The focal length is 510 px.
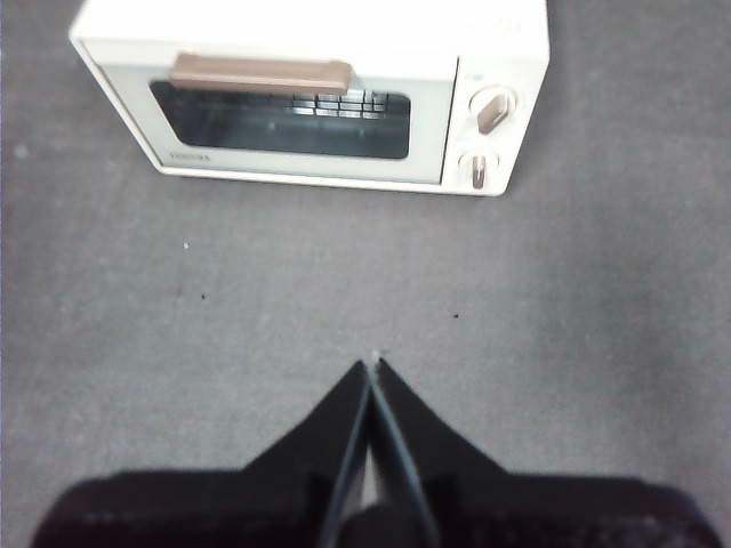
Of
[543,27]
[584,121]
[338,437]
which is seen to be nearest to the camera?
[338,437]

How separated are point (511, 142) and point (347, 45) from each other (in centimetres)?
16.6

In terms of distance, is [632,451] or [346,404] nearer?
[346,404]

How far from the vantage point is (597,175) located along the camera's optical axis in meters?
0.568

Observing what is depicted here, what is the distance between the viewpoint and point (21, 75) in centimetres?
63.2

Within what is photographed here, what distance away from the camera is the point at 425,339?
48.8cm

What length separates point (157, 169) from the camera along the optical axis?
1.875 ft

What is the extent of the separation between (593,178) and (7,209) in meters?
0.631

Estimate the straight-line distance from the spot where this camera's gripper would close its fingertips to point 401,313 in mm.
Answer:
367

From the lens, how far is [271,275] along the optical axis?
1.694 feet

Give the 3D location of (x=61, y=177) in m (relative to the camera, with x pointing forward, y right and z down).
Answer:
(0.566, -0.343, -0.104)

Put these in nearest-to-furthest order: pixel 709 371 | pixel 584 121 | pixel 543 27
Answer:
pixel 543 27, pixel 709 371, pixel 584 121

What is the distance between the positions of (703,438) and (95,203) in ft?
2.069

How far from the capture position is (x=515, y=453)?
444 mm

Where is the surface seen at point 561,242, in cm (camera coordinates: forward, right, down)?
(53.3, 19.3, -3.1)

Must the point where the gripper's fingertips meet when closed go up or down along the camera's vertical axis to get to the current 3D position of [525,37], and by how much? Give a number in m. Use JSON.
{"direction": "up", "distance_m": 0.194}

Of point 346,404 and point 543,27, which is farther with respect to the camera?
point 543,27

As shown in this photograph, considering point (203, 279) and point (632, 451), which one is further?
point (203, 279)

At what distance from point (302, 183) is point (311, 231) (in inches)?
1.99

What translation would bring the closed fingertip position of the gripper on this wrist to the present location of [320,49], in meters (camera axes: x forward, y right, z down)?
(0.242, -0.039, -0.188)

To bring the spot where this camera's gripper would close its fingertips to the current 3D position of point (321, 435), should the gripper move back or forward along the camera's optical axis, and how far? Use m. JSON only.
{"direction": "back", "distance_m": 0.044}

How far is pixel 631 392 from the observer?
1.531 ft

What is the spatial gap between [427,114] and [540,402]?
27.2cm

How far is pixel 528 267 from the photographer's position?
1.708 ft

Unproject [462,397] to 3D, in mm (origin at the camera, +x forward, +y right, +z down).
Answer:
(465, 79, 114)

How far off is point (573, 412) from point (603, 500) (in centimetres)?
44.3

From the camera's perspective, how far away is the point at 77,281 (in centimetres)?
51.3
